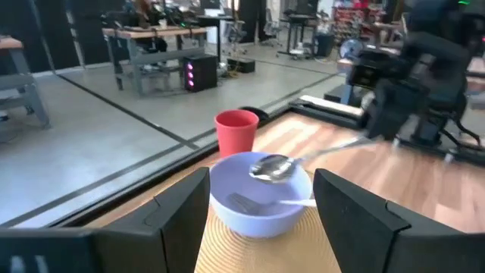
Which of the lavender bowl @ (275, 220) and the round placemat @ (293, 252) is closer to the fingertips? Tell me briefly.
Answer:
The nearer one: the lavender bowl.
Would the gripper have to move left or right to meet the red cup? Tell me briefly.
Answer:
Left, as far as I can tell.
How much more forward travel do the fingers need to be level with the red cup? Tell me briefly.
Answer:
Approx. 32.6 cm.
